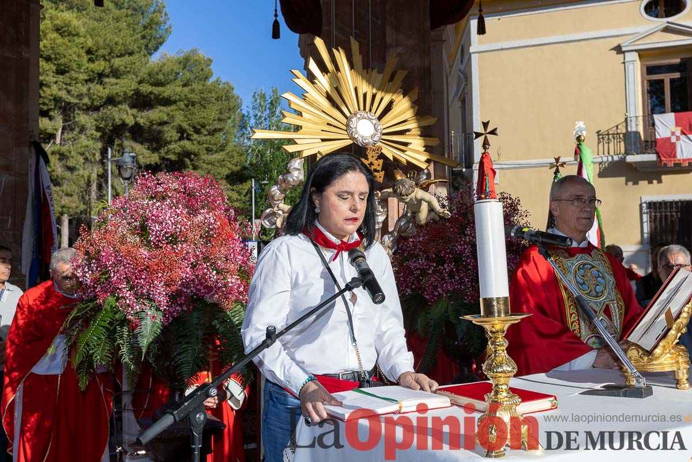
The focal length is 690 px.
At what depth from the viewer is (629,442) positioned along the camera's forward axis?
157cm

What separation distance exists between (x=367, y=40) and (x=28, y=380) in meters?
3.85

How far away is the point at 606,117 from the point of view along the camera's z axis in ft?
55.7

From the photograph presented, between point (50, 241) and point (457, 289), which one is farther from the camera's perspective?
point (50, 241)

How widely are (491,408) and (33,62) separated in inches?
305

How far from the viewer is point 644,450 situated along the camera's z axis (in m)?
1.57

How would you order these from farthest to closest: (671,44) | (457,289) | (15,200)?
(671,44)
(15,200)
(457,289)

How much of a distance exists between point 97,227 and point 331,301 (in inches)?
82.4

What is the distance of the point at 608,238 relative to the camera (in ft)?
55.0

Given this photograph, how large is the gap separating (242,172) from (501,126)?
48.8ft

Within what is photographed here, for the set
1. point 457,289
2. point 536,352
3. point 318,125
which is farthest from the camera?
point 318,125

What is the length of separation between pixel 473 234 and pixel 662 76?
15.2m

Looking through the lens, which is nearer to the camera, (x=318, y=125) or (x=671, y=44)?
(x=318, y=125)

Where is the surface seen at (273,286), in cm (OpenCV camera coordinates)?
(-24, 18, 232)

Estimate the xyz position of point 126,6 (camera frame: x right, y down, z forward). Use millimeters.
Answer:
(-9688, -9917, 30609)

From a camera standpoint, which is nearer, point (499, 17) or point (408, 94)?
point (408, 94)

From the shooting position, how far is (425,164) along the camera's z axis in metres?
5.54

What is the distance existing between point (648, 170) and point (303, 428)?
16.6 m

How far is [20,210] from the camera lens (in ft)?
24.0

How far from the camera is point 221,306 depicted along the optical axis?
12.4 feet

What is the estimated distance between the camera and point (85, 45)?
26.1 m

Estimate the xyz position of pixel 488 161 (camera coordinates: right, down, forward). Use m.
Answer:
(1.00, -0.48, 4.87)

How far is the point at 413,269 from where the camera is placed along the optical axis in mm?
4223
